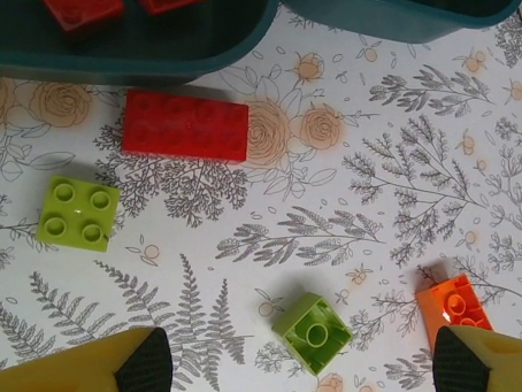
From the camera's viewpoint, the closer of the long red brick near (184, 126) and the orange brick near (453, 307) is the long red brick.
The picture puts the dark teal tub near (94, 46) at a depth of 23.7 cm.
In camera coordinates, the darker green brick near (314, 330) has a depth of 25.5 cm.
Taking depth into account, the dark teal tub near (94, 46) and the darker green brick near (314, 330) are 19.5 cm apart.
